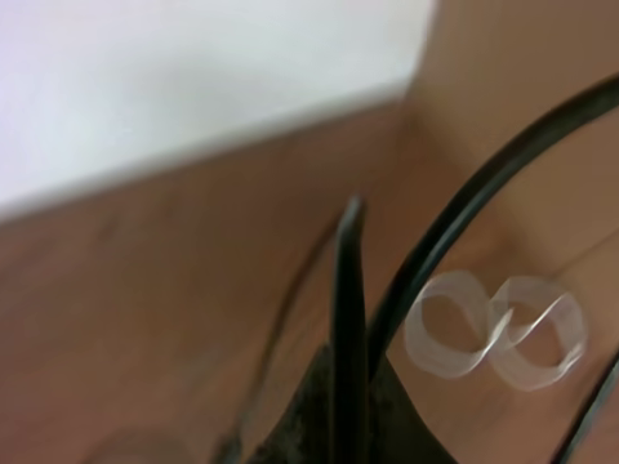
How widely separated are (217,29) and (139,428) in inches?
18.64

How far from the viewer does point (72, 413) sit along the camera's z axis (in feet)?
1.59

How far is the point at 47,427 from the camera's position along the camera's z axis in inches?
18.83

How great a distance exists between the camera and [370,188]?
0.65 metres

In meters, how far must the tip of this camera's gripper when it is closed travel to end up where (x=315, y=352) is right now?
0.45

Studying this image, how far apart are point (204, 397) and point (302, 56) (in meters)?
0.47

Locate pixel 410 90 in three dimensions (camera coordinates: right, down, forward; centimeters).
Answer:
(18.5, -25.7, 74.7)

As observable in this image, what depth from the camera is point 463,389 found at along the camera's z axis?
51.1 centimetres

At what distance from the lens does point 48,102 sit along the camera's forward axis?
1.622 ft

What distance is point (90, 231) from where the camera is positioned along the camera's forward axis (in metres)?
0.59

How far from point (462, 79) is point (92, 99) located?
50.6 cm

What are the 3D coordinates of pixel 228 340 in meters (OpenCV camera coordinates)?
(-0.099, 0.136, 0.531)

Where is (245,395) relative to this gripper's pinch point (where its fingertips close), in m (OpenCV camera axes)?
(-0.081, 0.159, 0.407)

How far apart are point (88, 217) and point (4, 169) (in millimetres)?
109

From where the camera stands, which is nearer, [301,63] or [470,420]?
[470,420]

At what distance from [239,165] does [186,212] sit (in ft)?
0.36

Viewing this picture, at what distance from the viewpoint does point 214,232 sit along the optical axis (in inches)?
23.71

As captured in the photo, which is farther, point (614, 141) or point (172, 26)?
point (172, 26)

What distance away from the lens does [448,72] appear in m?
0.64

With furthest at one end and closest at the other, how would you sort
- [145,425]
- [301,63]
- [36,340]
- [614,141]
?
[301,63]
[36,340]
[145,425]
[614,141]

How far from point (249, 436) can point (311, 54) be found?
511 millimetres

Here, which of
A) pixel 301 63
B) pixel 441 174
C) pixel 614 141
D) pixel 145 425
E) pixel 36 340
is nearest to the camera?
pixel 614 141

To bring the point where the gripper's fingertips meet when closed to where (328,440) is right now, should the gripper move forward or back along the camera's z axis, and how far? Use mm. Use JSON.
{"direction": "back", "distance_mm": 37}

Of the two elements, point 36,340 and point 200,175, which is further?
point 200,175

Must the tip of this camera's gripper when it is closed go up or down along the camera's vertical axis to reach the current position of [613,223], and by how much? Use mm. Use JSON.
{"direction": "up", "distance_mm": 44}

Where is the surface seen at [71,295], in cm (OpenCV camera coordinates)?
(-29.9, 8.1, 55.0)

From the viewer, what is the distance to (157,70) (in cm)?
52.3
